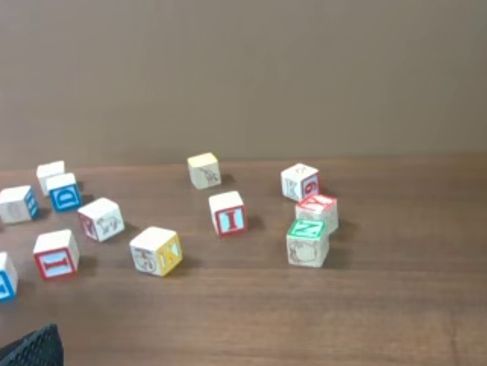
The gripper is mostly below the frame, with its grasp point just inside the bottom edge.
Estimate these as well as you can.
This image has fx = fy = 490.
**How far am I from the bird cube @ x=155, y=246, measured at the fingertips in mm?**
My estimate: 350 millimeters.

**Looking at the gripper, is the cat cube @ x=100, y=216 off to its left or its right?**
I'm going with left.

**gripper pushed 200 millimeters where it points... still short of the cat cube @ x=100, y=216? True or false?**
true

**Relative to the hand, does the red-faced cube @ x=229, y=216 fall on the left or right?**
Easy: left.

